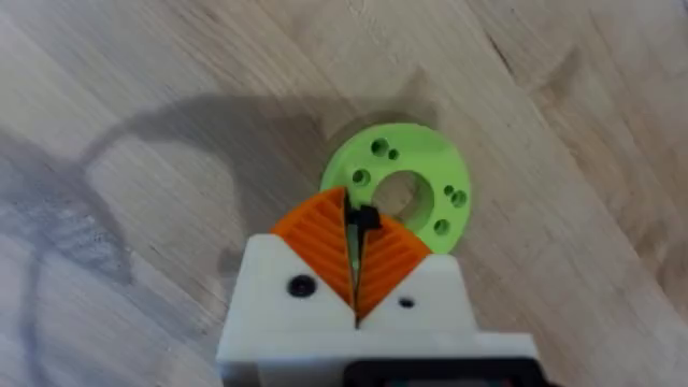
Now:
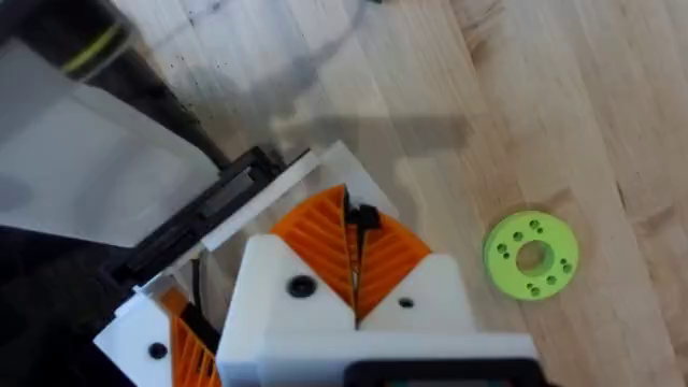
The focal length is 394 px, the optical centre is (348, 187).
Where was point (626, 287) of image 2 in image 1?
[552, 191]
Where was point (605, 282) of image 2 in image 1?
[522, 195]
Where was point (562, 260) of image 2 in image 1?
[447, 189]
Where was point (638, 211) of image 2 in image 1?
[531, 71]
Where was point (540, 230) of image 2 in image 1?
[395, 155]
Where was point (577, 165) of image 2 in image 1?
[418, 25]
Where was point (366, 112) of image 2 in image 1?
out of view
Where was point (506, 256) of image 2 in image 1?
hidden
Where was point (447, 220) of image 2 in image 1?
[242, 195]
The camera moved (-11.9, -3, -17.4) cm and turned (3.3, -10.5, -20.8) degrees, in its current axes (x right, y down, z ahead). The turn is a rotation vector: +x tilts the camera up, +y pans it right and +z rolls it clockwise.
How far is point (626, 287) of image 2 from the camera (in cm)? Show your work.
In image 1: (552, 191)
Lens distortion: small
Corrected for the turn = (552, 191) rotated by (-3.3, 10.5, 20.8) degrees = (633, 311)
Shift in y = 311 − 287 = 24 px
Pixels from centre = 311 − 187 = 124 px
Depth = (focal length × move down − pixels from centre × move ahead) / shift = (394 × (-3) − 124 × (-17.4)) / 24 = (-1182 − (-2157.6)) / 24 = 975.6 / 24 = 40.6 cm
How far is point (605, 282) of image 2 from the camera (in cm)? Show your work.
In image 1: (522, 195)
Lens distortion: small
Corrected for the turn = (522, 195) rotated by (-3.3, 10.5, 20.8) degrees = (596, 302)
Shift in y = 302 − 282 = 20 px
Pixels from centre = 302 − 187 = 115 px
Depth = (focal length × move down − pixels from centre × move ahead) / shift = (394 × (-3) − 115 × (-17.4)) / 20 = (-1182 − (-2001)) / 20 = 819 / 20 = 41.0 cm
